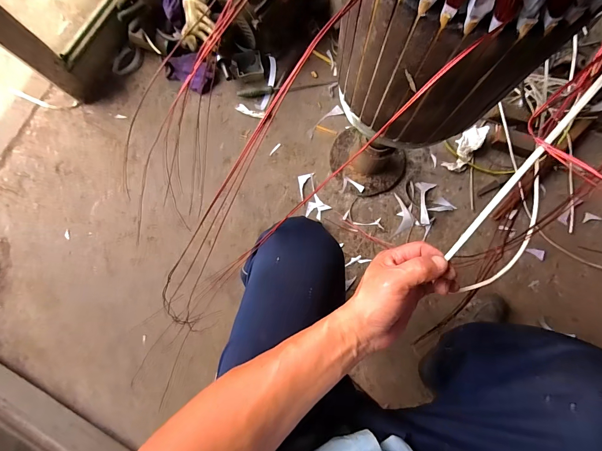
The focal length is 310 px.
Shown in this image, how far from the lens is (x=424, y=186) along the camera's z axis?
0.86 metres

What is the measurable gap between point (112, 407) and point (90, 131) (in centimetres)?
74.4

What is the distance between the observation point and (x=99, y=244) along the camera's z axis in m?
0.85

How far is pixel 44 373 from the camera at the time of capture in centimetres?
81.3

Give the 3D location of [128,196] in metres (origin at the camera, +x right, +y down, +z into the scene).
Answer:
(-0.477, -0.080, 0.865)

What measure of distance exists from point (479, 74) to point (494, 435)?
401 millimetres

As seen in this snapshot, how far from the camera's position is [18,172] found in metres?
0.85

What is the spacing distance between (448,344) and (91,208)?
0.97m

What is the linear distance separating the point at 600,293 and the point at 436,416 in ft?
2.34

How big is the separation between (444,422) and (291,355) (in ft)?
0.81

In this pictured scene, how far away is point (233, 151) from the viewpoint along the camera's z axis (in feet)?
2.88

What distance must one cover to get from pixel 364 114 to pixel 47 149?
89.6 centimetres

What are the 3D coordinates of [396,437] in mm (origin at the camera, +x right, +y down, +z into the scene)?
(119, 264, 389)

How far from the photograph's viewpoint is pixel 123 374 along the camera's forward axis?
0.81 meters

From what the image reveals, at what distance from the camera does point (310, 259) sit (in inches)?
14.28

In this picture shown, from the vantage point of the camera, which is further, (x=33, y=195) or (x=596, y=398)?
(x=33, y=195)

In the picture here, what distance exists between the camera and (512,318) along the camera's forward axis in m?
0.82

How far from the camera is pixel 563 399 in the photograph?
1.126 feet

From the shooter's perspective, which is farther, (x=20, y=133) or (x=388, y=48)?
(x=20, y=133)

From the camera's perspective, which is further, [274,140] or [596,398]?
[274,140]

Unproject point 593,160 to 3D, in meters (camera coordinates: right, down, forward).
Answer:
(0.811, -0.182, 0.868)
